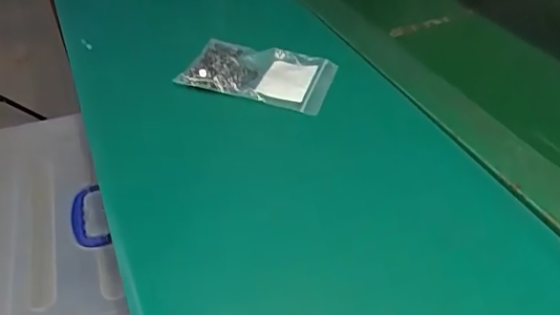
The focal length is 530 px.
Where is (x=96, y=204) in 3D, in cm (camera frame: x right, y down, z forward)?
(-32.3, 8.3, 93.3)

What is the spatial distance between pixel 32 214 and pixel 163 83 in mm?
360

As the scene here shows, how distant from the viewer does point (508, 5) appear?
3.600ft

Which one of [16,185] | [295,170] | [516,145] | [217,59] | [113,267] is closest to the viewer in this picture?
[516,145]

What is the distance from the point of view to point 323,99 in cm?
53.7

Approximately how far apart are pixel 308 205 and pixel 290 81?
8.06 inches

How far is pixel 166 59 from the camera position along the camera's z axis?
2.764ft

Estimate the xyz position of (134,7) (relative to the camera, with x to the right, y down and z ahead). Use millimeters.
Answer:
(-204, -211, 745)

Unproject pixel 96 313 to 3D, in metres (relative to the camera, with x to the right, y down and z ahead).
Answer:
(-0.266, 0.226, 0.769)

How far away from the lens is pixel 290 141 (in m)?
0.60

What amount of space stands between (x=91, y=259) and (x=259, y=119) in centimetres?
42.9

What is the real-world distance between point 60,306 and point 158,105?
1.140 feet

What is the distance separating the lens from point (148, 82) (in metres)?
0.88

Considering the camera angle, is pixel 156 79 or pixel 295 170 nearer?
pixel 295 170

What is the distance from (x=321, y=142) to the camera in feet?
1.90

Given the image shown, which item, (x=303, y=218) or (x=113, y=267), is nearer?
(x=303, y=218)

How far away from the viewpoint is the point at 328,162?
0.61 metres

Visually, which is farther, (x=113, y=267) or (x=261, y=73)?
(x=113, y=267)

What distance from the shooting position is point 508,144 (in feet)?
1.54

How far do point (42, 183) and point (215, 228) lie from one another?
1.294ft

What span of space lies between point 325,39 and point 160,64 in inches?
12.62

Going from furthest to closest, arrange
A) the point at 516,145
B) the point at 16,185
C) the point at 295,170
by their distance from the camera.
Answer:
the point at 16,185 > the point at 295,170 > the point at 516,145

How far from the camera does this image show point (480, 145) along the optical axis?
0.52m
